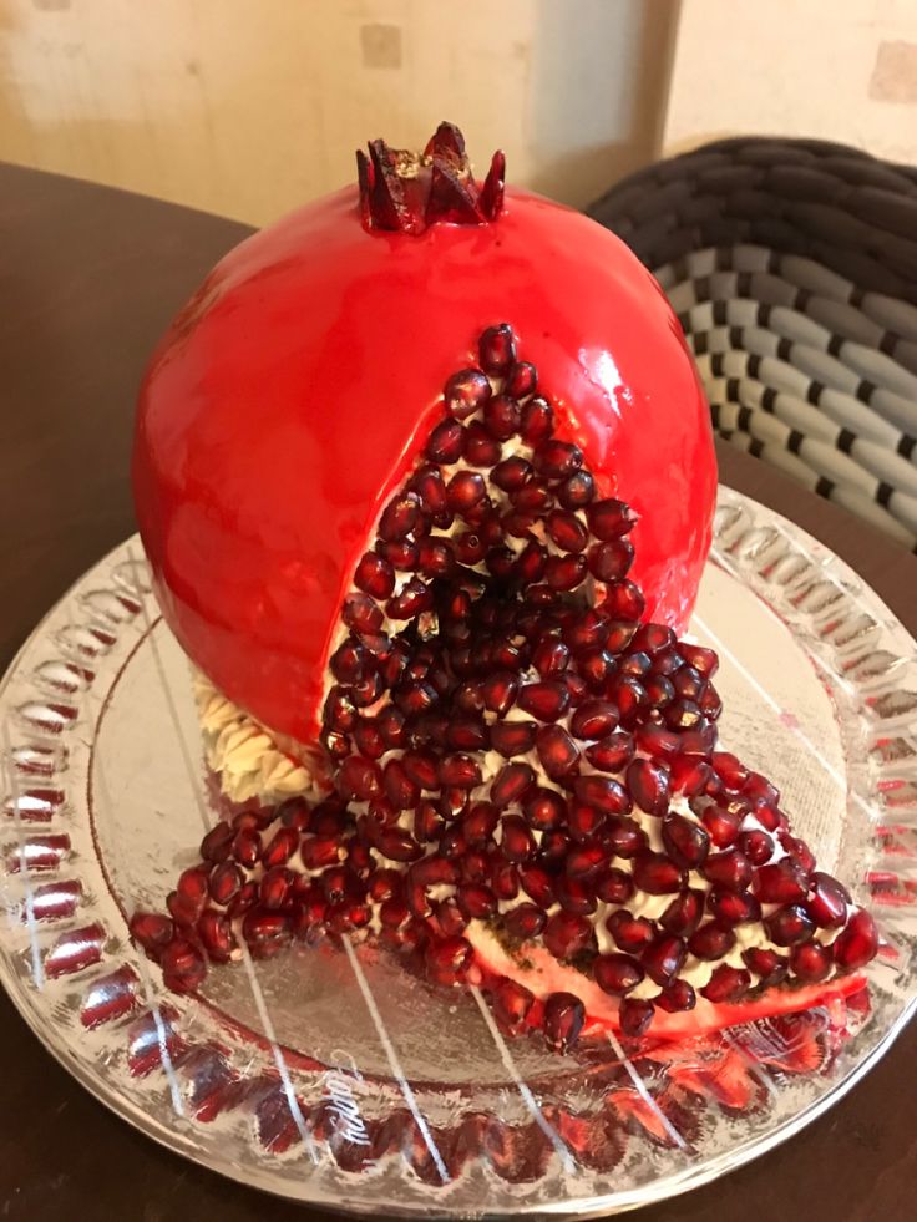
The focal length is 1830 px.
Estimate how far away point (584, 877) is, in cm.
43.6
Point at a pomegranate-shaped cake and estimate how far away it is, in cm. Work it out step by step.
Position in the image: (469, 617)
Endpoints: (319, 206), (624, 1034)
Size in the image = sqrt((624 - 319)^2 + (1034 - 206)^2) = 882 px
Actual size: about 21.3 cm
Depth = focal length * actual size / size in the image = 1830 * 21.3 / 882 = 44.2 cm
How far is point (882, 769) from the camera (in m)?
0.511
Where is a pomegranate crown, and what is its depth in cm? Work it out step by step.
Position in the image: (426, 186)
Endpoints: (360, 186), (502, 184)
Size in the image = sqrt((502 - 360)^2 + (186 - 184)^2) = 142 px
Actual size: about 3.5 cm
Depth = focal length * actual size / size in the image = 1830 * 3.5 / 142 = 45.1 cm
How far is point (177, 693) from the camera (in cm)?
53.6
